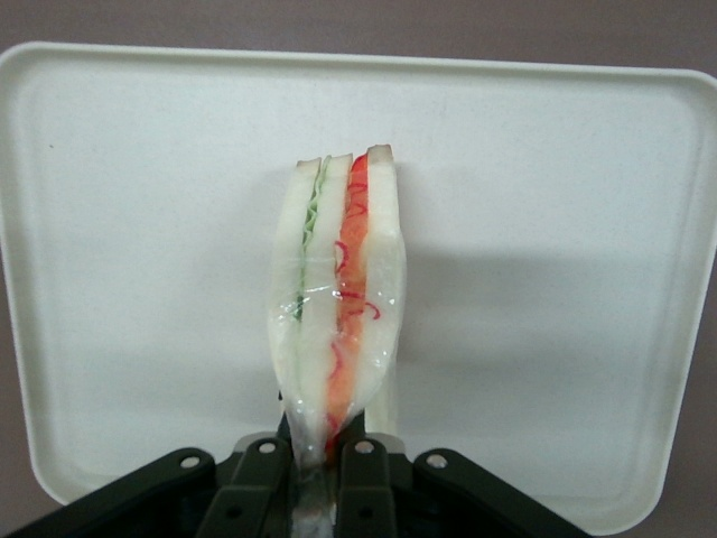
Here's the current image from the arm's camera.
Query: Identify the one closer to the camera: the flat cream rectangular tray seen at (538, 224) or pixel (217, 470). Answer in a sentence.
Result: Between the flat cream rectangular tray seen at (538, 224) and pixel (217, 470), the one closer to the camera is pixel (217, 470).
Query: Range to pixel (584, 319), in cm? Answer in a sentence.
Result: The range from the camera to pixel (584, 319) is 24.6 cm.
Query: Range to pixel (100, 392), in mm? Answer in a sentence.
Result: Looking through the camera, pixel (100, 392) is about 261 mm away.
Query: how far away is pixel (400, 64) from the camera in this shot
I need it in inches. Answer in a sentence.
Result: Pixel (400, 64) appears at a camera distance of 8.5 in.
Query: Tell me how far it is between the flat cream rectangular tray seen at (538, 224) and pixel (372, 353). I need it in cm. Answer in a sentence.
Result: Between the flat cream rectangular tray seen at (538, 224) and pixel (372, 353), the distance is 13.8 cm.
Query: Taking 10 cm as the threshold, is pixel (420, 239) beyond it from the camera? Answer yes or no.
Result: Yes
